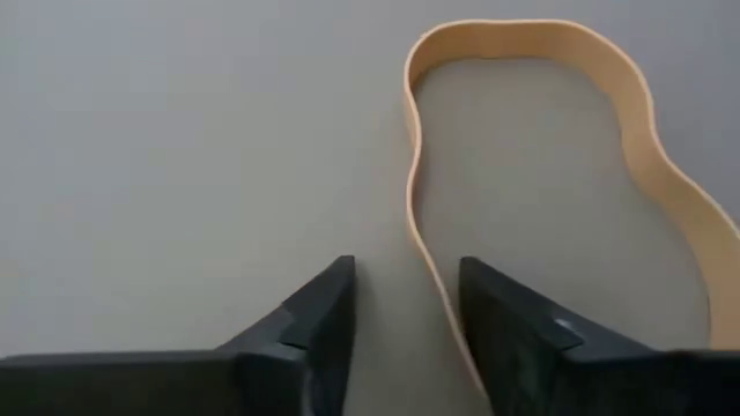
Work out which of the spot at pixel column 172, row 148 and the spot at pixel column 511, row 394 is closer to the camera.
the spot at pixel column 511, row 394
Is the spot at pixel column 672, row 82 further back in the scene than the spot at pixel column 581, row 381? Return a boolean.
true
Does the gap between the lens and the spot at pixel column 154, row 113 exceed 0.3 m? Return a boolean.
false
